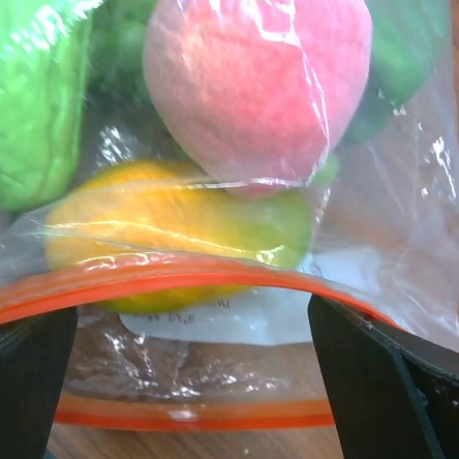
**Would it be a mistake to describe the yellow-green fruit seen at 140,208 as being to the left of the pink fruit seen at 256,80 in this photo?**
no

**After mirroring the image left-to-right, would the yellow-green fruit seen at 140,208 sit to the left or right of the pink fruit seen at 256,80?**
right

